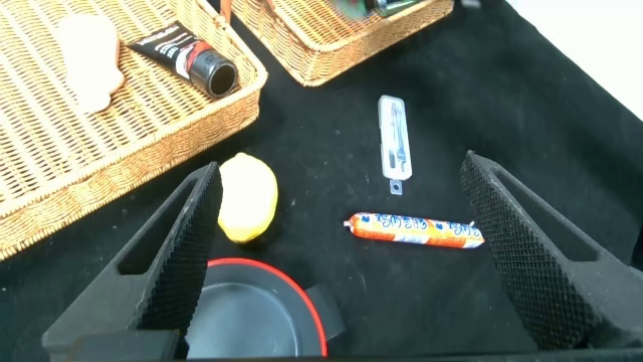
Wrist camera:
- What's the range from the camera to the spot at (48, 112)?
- 33.0 centimetres
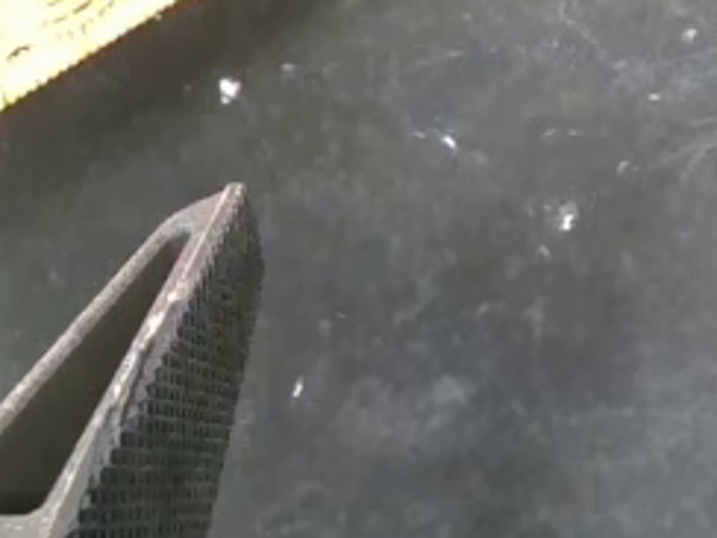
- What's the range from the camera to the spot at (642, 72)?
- 24.9 centimetres
